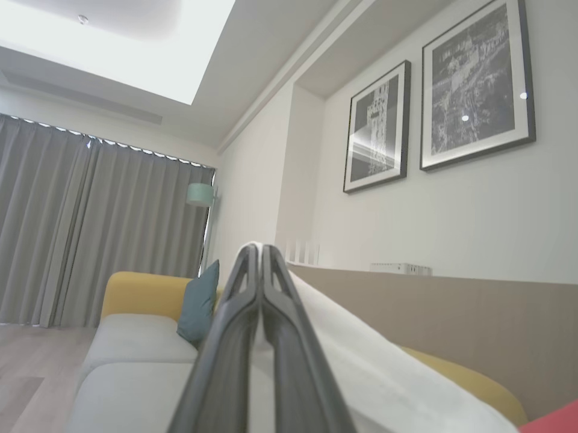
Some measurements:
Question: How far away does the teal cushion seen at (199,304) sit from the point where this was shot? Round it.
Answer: 166 cm.

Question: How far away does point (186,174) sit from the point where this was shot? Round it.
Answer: 359 cm.

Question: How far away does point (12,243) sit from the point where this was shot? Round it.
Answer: 259 cm.

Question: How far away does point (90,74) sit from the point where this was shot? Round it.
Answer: 258 cm.

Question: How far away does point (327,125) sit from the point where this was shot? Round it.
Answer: 215 cm.

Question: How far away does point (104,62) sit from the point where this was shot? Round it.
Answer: 243 cm.

